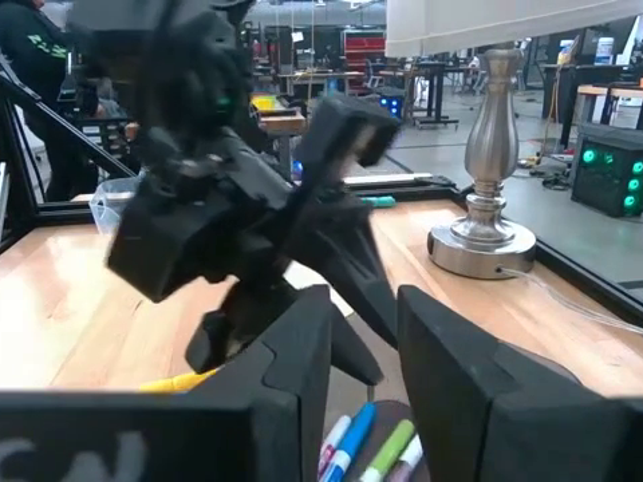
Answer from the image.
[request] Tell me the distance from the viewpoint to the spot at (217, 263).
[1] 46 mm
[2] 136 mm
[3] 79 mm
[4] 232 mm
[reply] [4] 232 mm
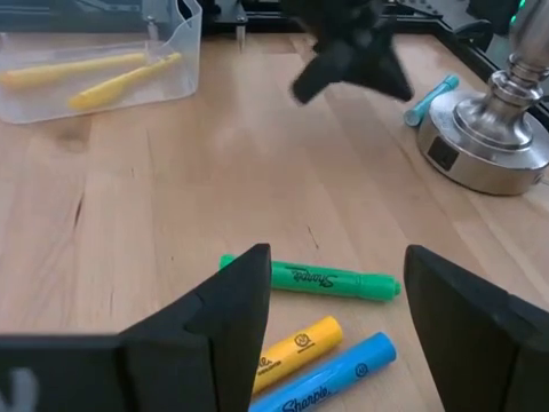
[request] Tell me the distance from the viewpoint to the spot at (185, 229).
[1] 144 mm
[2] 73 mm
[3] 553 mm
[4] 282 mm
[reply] [4] 282 mm
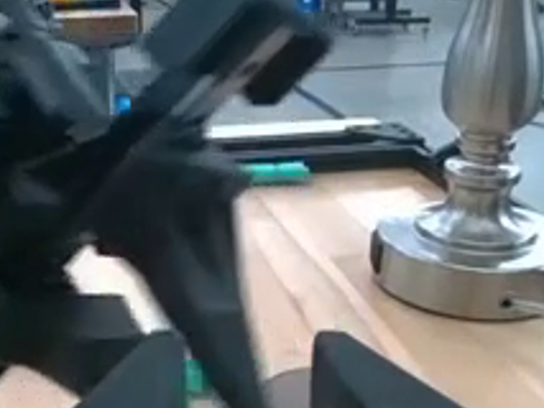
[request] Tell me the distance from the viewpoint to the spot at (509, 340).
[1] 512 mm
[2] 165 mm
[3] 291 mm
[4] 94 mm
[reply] [1] 512 mm
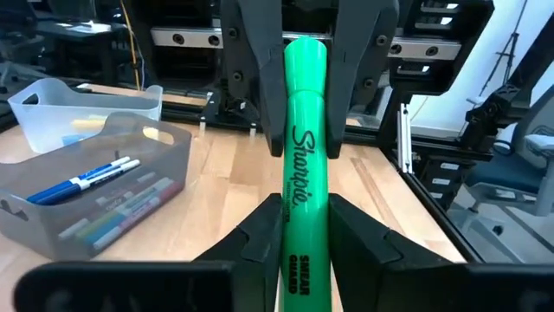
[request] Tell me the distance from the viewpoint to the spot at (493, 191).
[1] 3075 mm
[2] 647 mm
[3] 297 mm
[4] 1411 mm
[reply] [4] 1411 mm
